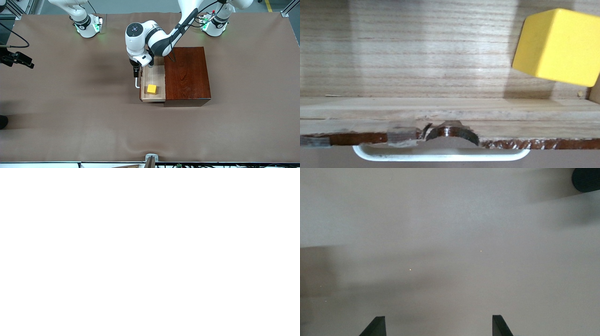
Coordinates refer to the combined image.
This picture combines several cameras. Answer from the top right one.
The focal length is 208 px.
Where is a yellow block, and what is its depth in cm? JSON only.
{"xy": [561, 45], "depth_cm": 14.9}
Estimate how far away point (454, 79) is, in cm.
20.1
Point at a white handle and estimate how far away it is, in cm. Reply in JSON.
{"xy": [441, 154], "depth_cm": 19.4}
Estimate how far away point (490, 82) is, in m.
0.20
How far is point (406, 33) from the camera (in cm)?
19.0
